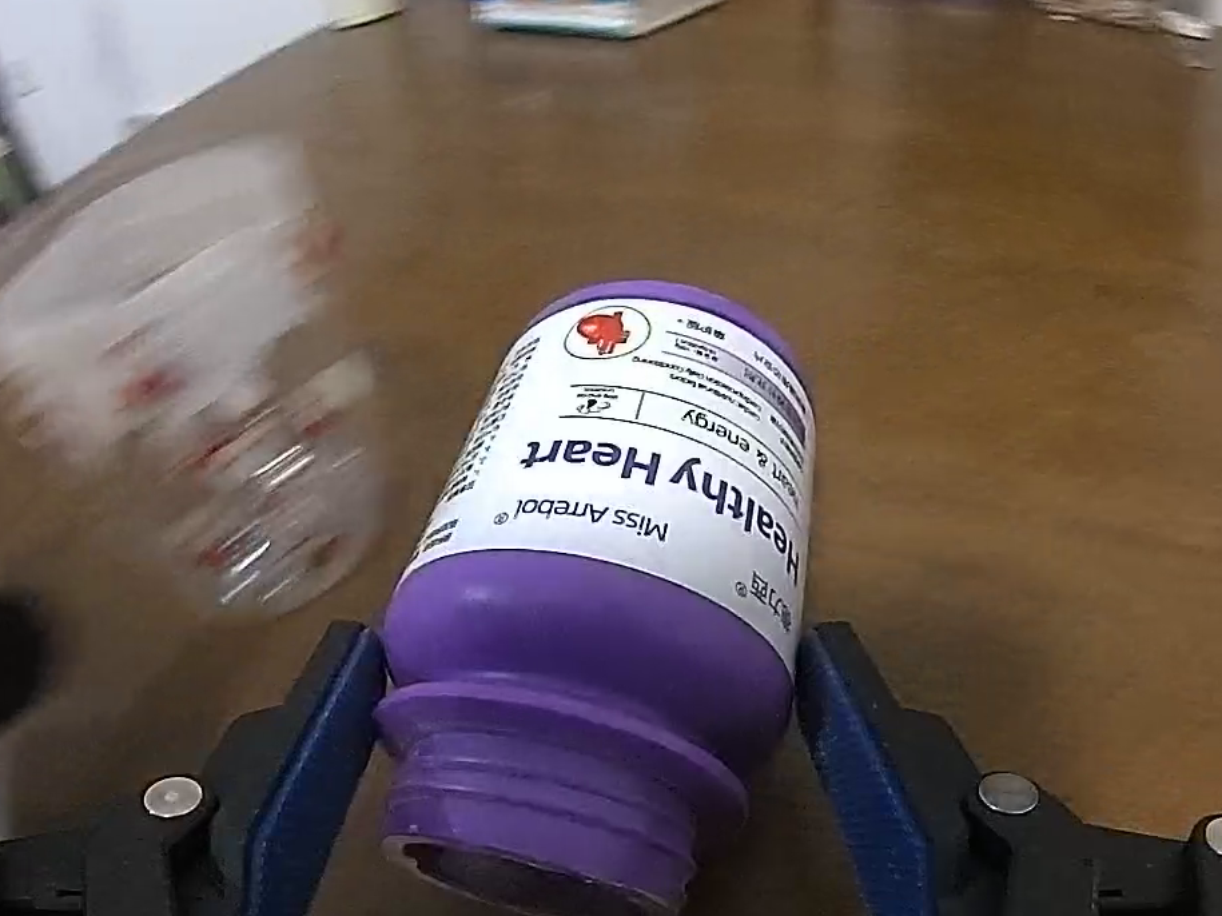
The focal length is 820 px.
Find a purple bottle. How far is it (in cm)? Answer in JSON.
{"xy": [617, 568], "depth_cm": 9.9}
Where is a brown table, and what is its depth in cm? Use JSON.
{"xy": [1138, 447], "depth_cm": 17.6}
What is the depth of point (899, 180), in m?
0.29
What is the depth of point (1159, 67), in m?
0.37
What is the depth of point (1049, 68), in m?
0.37
